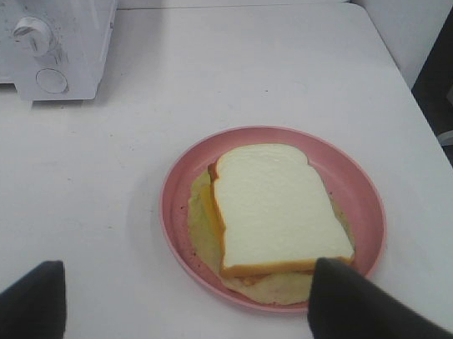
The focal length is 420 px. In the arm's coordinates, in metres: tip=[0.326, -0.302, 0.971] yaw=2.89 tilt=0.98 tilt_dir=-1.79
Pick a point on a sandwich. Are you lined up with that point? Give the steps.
Sandwich: at (271, 210)
Going straight down, the gripper lands: below the picture
Offset right in the picture ≈ 0.070 m
Offset up in the picture ≈ 0.144 m
Picture right, in the arm's axes = (cos(yaw), sin(yaw)) = (cos(2.89), sin(2.89)) = (-0.969, 0.249)
Picture up, in the arm's axes = (-sin(yaw), cos(yaw)) = (-0.249, -0.969)
Move = offset right × picture right + offset up × picture up = 0.070 × (-0.969, 0.249) + 0.144 × (-0.249, -0.969) = (-0.104, -0.122) m
Goal = tip + move = (0.326, -0.302) + (-0.104, -0.122) = (0.222, -0.424) m
Distance to move = √((-0.104)² + (-0.122)²) = 0.160 m
Lined up (within 0.02 m)? 0.160 ≥ 0.02, so no
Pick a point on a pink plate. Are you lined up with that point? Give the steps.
Pink plate: at (180, 206)
Going straight down, the gripper lands: below the picture
Offset right in the picture ≈ -0.010 m
Offset up in the picture ≈ 0.179 m
Picture right, in the arm's axes = (cos(yaw), sin(yaw)) = (cos(2.89), sin(2.89)) = (-0.969, 0.249)
Picture up, in the arm's axes = (-sin(yaw), cos(yaw)) = (-0.249, -0.969)
Move = offset right × picture right + offset up × picture up = -0.010 × (-0.969, 0.249) + 0.179 × (-0.249, -0.969) = (-0.035, -0.176) m
Goal = tip + move = (0.326, -0.302) + (-0.035, -0.176) = (0.291, -0.478) m
Distance to move = √((-0.035)² + (-0.176)²) = 0.179 m
Lined up (within 0.02 m)? 0.179 ≥ 0.02, so no
